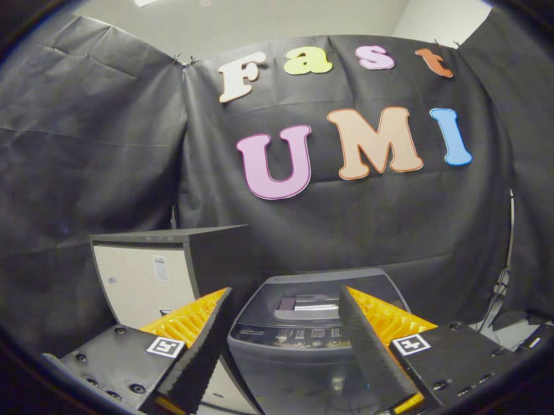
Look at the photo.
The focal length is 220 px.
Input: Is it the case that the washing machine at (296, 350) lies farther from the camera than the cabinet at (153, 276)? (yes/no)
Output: No.
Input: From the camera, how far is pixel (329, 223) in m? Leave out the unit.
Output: 0.761
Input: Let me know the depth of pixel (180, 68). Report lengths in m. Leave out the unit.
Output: 0.840
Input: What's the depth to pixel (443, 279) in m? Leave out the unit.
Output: 0.664
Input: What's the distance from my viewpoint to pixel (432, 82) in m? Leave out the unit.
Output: 0.642
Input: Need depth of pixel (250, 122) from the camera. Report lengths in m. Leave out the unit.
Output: 0.822
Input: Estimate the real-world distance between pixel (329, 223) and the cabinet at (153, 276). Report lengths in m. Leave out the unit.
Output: 0.594
